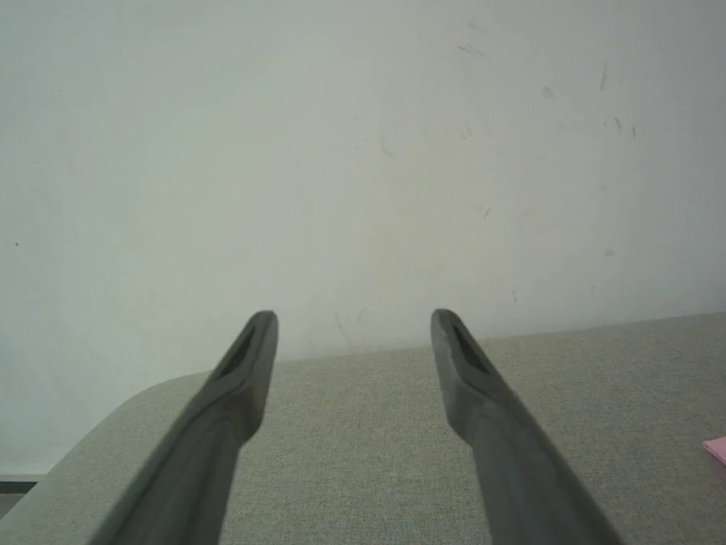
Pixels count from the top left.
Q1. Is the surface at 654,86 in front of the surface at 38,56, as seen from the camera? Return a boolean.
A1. True

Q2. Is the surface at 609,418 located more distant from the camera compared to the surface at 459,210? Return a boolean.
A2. False

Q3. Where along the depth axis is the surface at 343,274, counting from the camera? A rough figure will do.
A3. 0.57 m from the camera.

